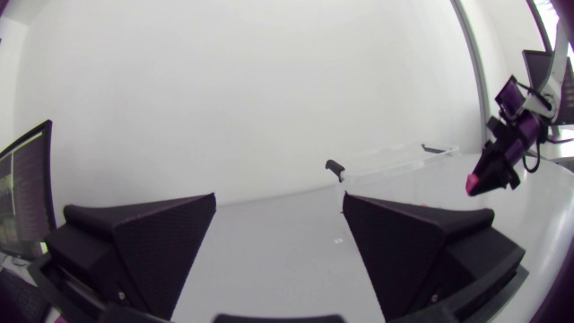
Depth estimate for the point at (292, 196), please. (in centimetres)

It's 77.2 cm away.

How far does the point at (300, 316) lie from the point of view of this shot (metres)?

Close to 0.223 m.

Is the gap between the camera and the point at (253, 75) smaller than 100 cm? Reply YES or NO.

YES.

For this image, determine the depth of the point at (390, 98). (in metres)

0.792 m from the camera.

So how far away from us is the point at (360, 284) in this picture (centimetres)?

The point at (360, 284) sits about 26.1 cm away.

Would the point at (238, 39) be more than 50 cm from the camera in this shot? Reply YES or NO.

YES.

